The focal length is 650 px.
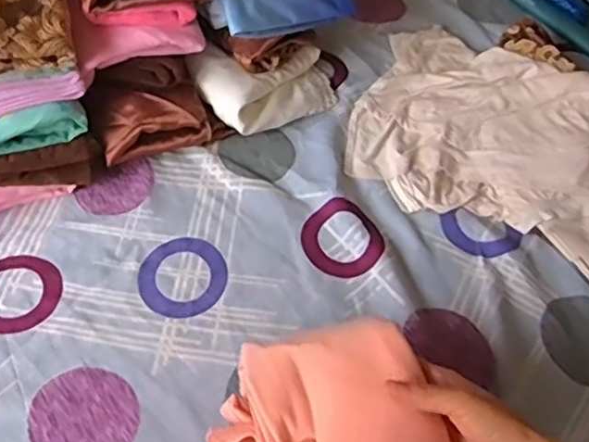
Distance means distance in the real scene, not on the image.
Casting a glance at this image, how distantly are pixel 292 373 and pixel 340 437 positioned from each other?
0.063 metres

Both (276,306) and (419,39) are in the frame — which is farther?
(419,39)

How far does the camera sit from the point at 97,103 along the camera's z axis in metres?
0.717

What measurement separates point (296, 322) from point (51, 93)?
343mm

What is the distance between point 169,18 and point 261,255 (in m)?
0.277

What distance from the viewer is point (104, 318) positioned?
2.126 feet

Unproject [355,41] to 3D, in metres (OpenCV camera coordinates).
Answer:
(0.085, -0.255, 0.918)

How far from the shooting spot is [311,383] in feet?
1.753

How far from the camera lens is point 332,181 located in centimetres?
76.0

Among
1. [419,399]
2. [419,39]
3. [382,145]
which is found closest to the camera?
[419,399]

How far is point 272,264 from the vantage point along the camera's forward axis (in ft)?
2.322

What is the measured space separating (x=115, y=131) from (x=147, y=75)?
0.243 feet

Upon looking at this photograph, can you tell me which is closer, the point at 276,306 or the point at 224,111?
the point at 276,306

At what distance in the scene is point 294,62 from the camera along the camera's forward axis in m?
0.828

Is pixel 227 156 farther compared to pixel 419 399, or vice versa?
pixel 227 156

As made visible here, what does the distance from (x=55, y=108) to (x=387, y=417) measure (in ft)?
1.399

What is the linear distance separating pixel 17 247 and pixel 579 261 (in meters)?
0.593

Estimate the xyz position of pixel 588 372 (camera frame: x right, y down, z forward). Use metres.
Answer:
(0.271, 0.137, 0.686)

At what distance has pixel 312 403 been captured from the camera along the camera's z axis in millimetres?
526

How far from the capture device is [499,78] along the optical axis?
86.9 cm

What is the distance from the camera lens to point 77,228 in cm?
69.3

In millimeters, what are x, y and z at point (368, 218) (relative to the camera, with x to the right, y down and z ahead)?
(79, -6, 751)

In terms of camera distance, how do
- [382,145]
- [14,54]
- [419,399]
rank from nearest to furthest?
1. [419,399]
2. [14,54]
3. [382,145]
